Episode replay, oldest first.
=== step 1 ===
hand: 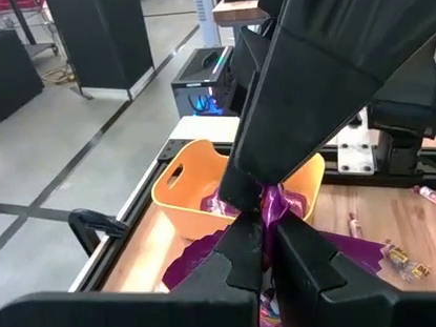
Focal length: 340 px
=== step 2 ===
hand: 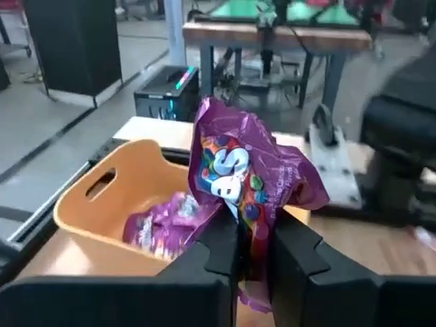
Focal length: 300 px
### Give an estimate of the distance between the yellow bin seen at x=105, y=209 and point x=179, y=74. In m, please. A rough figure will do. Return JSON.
{"value_m": 1.54}

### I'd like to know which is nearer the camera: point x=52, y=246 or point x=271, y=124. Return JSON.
{"value": "point x=52, y=246"}

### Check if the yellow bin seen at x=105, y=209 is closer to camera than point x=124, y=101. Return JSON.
{"value": true}

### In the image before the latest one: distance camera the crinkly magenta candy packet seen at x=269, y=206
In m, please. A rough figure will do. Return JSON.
{"value_m": 0.10}

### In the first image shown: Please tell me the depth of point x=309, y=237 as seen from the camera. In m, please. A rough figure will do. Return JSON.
{"value_m": 0.08}

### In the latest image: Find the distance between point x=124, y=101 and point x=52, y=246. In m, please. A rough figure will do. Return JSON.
{"value_m": 2.66}

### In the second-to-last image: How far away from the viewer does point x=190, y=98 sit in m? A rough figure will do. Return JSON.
{"value_m": 1.74}

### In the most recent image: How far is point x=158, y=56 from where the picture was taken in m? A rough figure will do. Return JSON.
{"value_m": 3.88}

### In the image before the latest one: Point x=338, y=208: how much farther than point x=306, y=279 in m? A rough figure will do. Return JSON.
{"value_m": 0.40}

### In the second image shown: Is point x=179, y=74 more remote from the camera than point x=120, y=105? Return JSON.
{"value": false}

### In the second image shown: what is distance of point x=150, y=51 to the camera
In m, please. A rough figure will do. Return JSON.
{"value_m": 4.11}

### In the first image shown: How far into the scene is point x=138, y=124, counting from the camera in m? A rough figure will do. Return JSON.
{"value_m": 2.61}

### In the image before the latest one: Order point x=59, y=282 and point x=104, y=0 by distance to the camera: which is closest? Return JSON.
{"value": "point x=59, y=282"}

